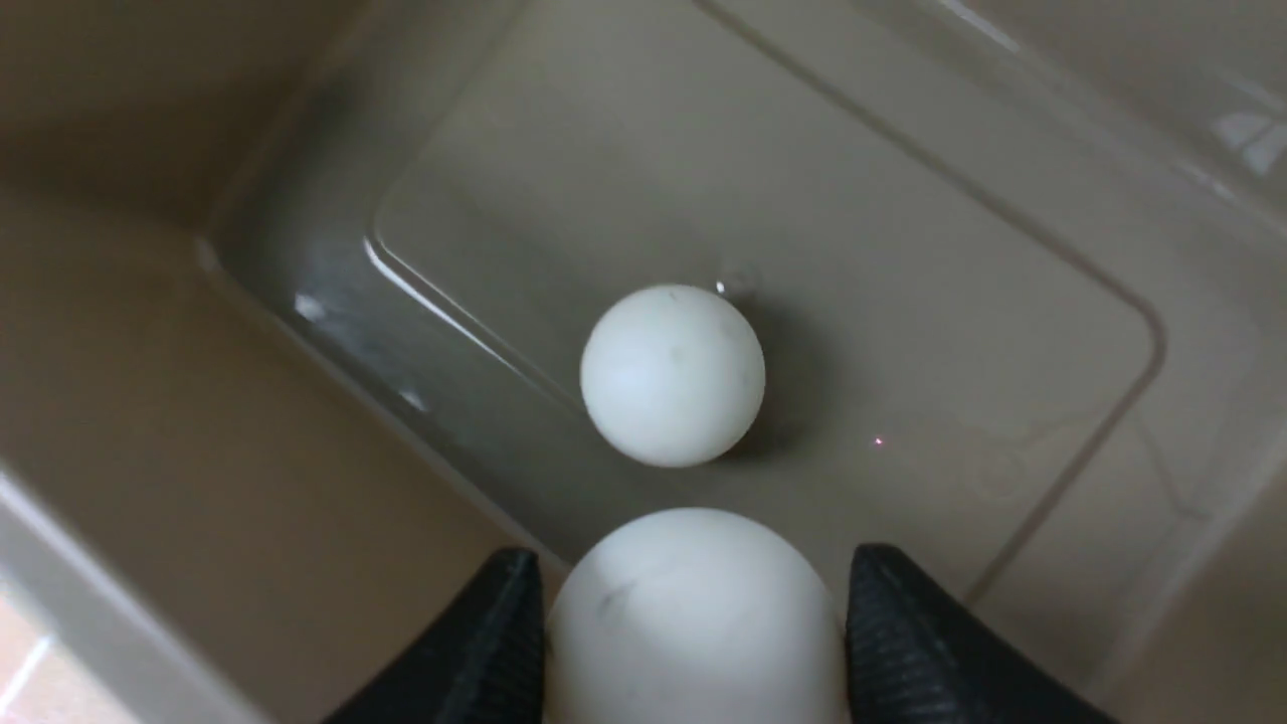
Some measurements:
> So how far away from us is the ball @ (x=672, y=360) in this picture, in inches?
In camera coordinates, the ball @ (x=672, y=360) has a depth of 7.0in.
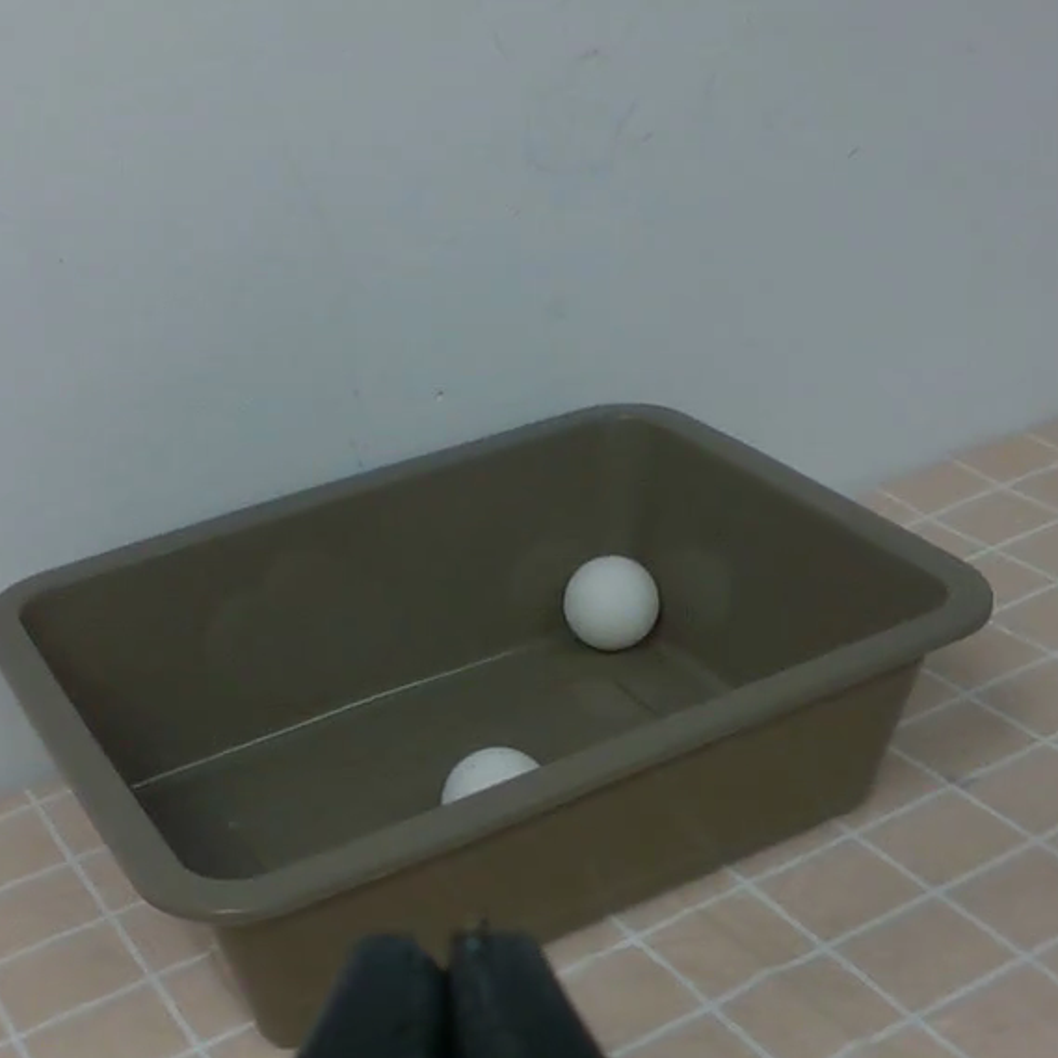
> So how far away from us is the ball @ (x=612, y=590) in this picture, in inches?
In camera coordinates, the ball @ (x=612, y=590) has a depth of 27.3in.
